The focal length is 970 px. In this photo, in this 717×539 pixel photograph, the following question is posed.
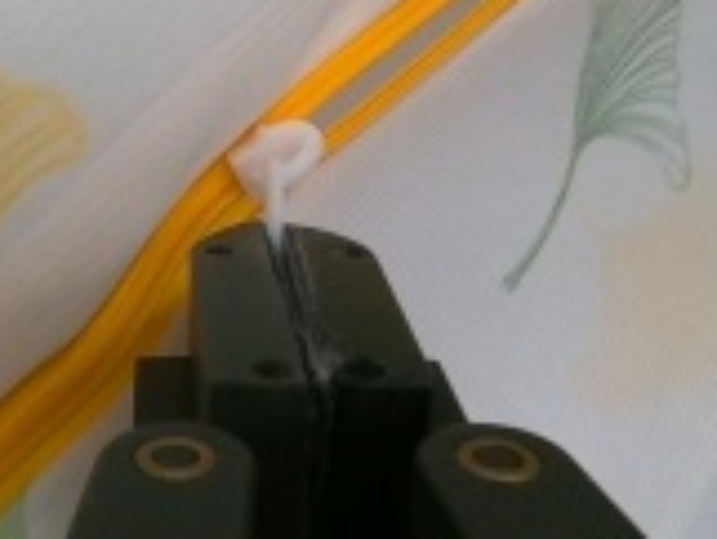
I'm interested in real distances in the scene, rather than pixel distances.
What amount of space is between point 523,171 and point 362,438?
98 millimetres

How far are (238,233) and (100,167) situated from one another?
0.71 inches

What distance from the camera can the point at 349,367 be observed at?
8.3 centimetres

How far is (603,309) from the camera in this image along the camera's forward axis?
177 mm

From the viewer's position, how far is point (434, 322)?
0.150 m

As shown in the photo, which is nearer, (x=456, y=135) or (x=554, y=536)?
(x=554, y=536)

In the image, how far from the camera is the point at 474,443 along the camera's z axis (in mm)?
75

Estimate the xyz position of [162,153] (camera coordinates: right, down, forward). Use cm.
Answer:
(-2.4, -1.4, 11.7)

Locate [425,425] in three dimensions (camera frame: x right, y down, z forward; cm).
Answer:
(0.5, 1.3, 8.2)

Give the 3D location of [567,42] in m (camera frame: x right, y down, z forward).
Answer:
(0.036, -0.040, 0.181)

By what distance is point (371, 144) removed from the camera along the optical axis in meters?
0.147

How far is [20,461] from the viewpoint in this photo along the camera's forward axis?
0.315 feet

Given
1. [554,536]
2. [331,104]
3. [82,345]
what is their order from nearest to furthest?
[554,536]
[82,345]
[331,104]

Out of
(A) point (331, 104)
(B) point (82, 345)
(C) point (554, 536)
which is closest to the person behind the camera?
(C) point (554, 536)

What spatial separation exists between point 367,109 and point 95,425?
0.218 ft

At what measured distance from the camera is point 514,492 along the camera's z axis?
7.0 cm

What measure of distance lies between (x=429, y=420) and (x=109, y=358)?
0.042 metres

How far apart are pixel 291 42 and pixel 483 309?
52mm

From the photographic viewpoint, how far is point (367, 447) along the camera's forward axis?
0.265 ft

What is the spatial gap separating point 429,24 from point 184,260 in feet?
0.208

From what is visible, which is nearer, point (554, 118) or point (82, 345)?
point (82, 345)

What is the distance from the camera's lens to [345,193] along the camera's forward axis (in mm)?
142
